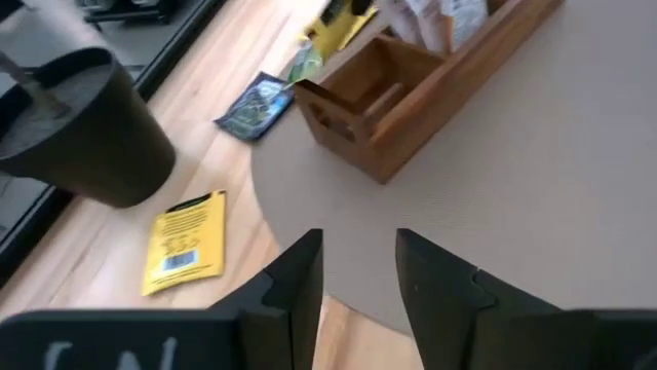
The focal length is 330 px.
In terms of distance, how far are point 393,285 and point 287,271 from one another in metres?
0.140

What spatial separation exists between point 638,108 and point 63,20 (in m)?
4.381

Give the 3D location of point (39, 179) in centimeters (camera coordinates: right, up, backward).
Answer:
(-21.3, 0.6, -24.0)

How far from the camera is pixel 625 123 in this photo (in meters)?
0.214

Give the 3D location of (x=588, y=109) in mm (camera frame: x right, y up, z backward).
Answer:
(177, 54, -227)

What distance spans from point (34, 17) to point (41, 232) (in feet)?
14.972

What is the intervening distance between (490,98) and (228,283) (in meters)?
0.239

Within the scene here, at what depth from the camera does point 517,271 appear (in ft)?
0.606

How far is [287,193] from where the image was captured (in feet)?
0.854

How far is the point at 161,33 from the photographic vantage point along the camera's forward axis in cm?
255.1

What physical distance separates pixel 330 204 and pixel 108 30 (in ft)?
11.702

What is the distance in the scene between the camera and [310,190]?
0.255m

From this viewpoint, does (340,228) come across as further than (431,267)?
Yes

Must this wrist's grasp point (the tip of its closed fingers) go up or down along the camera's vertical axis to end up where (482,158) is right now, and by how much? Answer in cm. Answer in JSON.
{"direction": "up", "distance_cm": 3.9}

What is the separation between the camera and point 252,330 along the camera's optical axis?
0.040 m

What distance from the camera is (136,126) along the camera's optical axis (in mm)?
266

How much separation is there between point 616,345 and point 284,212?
0.742ft

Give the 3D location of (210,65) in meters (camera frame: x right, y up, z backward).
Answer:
(-0.146, 0.149, -0.402)

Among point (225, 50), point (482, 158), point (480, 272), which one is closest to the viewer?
point (480, 272)

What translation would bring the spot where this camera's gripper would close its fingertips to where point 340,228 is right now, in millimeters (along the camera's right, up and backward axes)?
(-4, -9, -121)

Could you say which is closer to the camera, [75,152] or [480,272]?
[480,272]

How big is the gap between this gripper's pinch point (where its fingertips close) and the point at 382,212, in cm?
12.1

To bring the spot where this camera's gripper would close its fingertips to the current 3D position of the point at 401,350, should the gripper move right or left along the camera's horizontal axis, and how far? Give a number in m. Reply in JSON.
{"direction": "right", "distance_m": 0.028}

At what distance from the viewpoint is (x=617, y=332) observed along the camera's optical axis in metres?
0.034

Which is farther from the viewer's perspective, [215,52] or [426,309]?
[215,52]

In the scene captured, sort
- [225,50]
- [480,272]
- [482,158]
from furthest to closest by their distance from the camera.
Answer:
1. [225,50]
2. [482,158]
3. [480,272]

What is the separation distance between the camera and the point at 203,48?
430mm
